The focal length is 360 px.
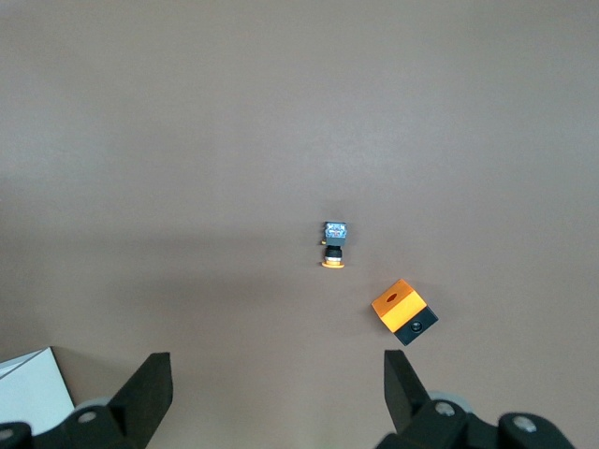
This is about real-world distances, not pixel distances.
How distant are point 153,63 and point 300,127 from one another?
0.266 meters

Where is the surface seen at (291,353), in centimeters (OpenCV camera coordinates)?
(-1.9, 23.2, 66.0)

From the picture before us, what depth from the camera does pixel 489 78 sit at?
1.969ft

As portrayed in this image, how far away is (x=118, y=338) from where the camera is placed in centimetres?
65.3

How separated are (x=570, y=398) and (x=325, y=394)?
46.0cm

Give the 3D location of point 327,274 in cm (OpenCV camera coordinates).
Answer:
(4.5, 8.6, 64.1)

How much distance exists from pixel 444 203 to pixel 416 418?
570mm

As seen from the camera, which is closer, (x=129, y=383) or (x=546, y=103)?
(x=129, y=383)

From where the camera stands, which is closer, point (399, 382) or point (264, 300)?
point (399, 382)

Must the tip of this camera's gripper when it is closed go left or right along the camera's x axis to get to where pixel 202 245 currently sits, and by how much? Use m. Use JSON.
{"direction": "left", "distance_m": 0.162}

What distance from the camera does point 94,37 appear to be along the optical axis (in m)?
0.588

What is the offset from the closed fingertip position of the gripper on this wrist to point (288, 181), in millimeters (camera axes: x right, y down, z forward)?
(-11, -135, 456)

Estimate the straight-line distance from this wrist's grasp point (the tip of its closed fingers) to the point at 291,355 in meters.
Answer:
0.527

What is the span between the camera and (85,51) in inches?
23.26

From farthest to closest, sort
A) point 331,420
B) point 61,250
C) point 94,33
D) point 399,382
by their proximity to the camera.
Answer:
point 331,420 → point 61,250 → point 94,33 → point 399,382

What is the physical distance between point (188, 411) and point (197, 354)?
115 mm

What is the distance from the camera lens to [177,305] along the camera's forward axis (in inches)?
25.43

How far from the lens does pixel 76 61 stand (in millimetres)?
592

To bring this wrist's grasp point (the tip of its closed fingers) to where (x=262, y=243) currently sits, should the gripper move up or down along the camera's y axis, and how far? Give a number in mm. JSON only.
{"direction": "up", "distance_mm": 29}

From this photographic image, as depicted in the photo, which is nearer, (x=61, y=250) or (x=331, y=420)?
(x=61, y=250)

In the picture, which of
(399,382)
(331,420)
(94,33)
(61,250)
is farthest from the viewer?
(331,420)

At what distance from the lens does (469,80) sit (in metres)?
0.601

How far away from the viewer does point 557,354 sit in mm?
662

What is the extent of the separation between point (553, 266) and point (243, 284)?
0.554 metres

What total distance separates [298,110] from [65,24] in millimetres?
404

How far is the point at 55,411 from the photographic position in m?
0.627

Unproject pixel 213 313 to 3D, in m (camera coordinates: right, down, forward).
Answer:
(-0.157, 0.158, 0.648)
